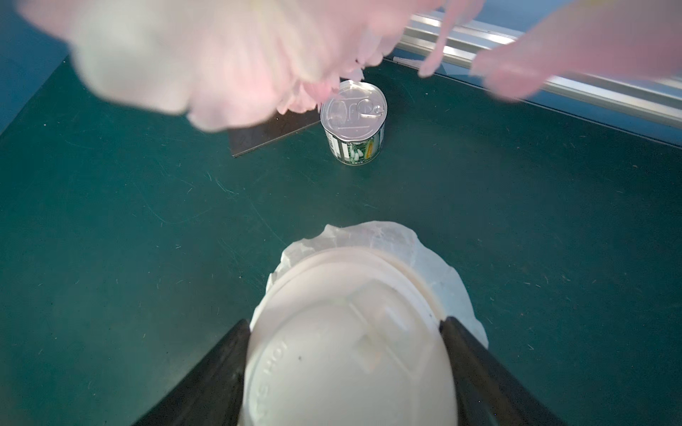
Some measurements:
### Nearer to camera: the spot at pixel <548, 344>, or the spot at pixel <533, 158>?
the spot at pixel <548, 344>

### How far does the camera sit from the spot at pixel <545, 307>? No need to be exact.
about 254 mm

### Camera distance of the spot at pixel <363, 101>? No need to be exact.
about 279 mm

### Of the two, the spot at pixel <91, 98> and the spot at pixel <321, 138>, which is closest to the camera?
the spot at pixel <321, 138>

### What's the camera depth reading for the spot at pixel <218, 391>? No need to be exact.
about 77 mm

### Straight-line distance, the spot at pixel <91, 98> to the spot at pixel <545, 307>? No need to be exact.
about 718 mm

### Find the real distance, not the image one, between the spot at pixel <321, 138> and the spot at pixel <363, 101>. No need to be exact.
about 85 mm

